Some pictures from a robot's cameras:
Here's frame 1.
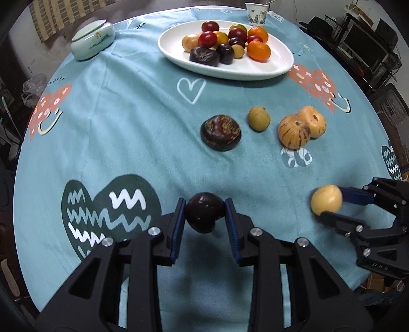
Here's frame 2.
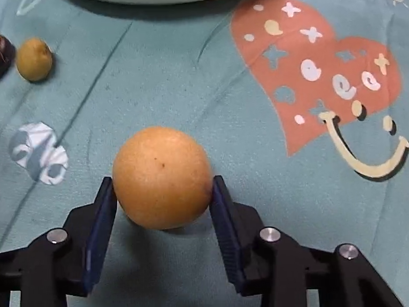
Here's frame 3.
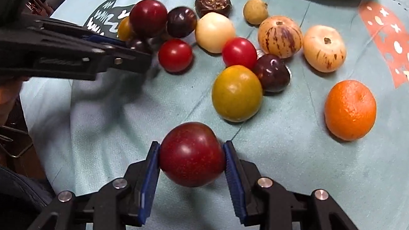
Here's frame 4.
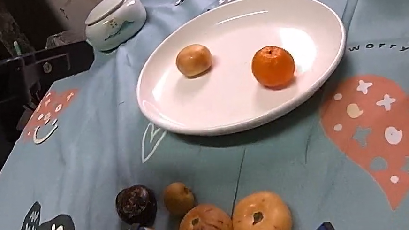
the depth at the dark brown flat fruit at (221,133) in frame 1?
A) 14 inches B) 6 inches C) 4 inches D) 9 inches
B) 6 inches
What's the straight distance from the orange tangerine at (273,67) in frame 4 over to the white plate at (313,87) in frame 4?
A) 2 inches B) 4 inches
A) 2 inches
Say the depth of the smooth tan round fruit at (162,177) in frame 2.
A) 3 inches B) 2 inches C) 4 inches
C) 4 inches
